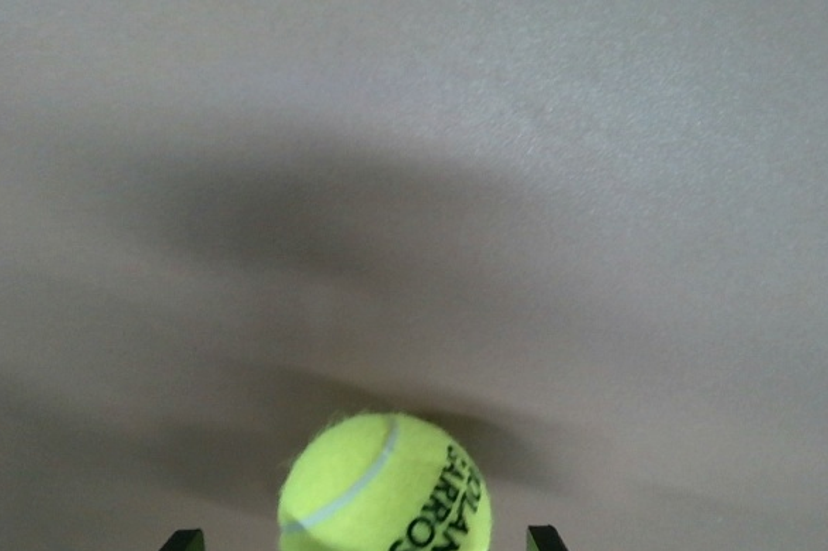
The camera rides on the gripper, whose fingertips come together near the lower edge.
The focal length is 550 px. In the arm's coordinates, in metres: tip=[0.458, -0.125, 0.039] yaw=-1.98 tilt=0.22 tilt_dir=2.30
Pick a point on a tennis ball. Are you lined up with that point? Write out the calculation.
Tennis ball: at (386, 505)
Where the gripper would land: (367, 540)
Error right in the picture ≈ 0.006 m
Error up in the picture ≈ 0.020 m
Picture right, in the arm's axes = (cos(yaw), sin(yaw)) = (cos(-1.98), sin(-1.98)) = (-0.398, -0.917)
Picture up, in the arm's axes = (-sin(yaw), cos(yaw)) = (0.917, -0.398)
Move = error right × picture right + error up × picture up = 0.006 × (-0.398, -0.917) + 0.020 × (0.917, -0.398) = (0.016, -0.013) m
New position = tip + move = (0.458, -0.125) + (0.016, -0.013) = (0.474, -0.138) m
Length of the move = √(0.016² + (-0.013)²) = 0.021 m
Lined up (within 0.02 m)? 0.021 ≥ 0.02, so no
